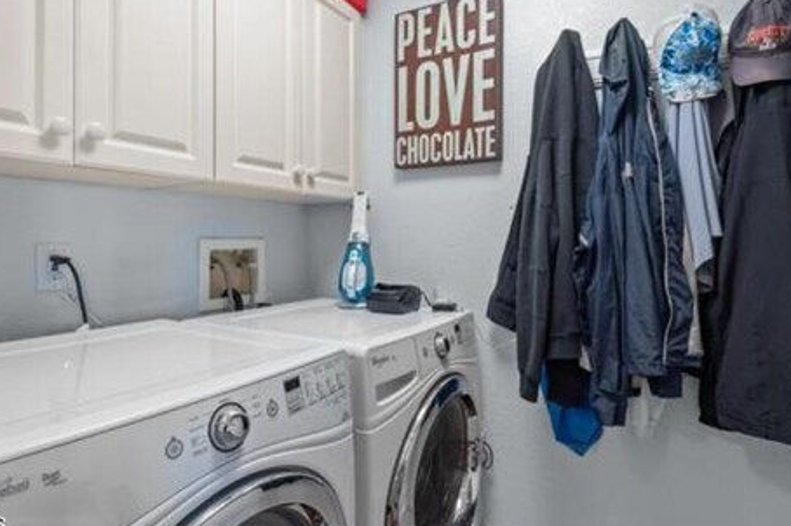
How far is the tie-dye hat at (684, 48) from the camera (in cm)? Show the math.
Opposite edges: (690, 5), (690, 102)
Physical size ~ 25.2 cm
Apparent size = 102 - 5 = 97 px
Focal length ~ 500 px
Distance from the camera = focal length * physical size / apparent size = 500 * 25.2 / 97 = 129.9 cm
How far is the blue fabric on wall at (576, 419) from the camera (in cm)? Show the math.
Opposite edges: (541, 389), (602, 434)
Physical size ~ 21.7 cm
Apparent size = sqrt((602 - 541)**2 + (434 - 389)**2) = 76 px
Distance from the camera = focal length * physical size / apparent size = 500 * 21.7 / 76 = 142.8 cm
